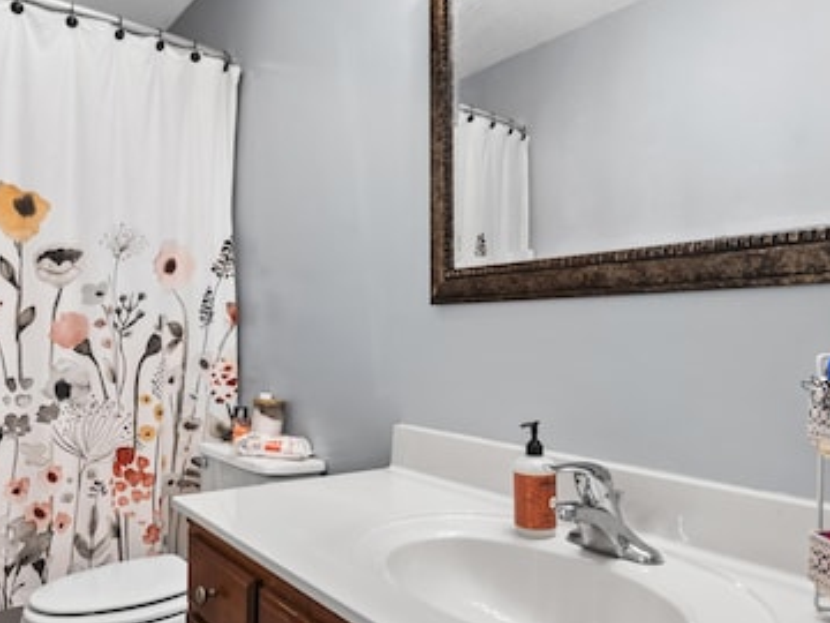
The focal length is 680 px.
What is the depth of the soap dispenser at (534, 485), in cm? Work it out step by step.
Edge pixels: (533, 419), (533, 537)
Physical span: about 18.4 cm
Apparent span = 537 - 419 = 118 px
Distance = focal length * physical span / apparent span = 680 * 18.4 / 118 = 106.0 cm
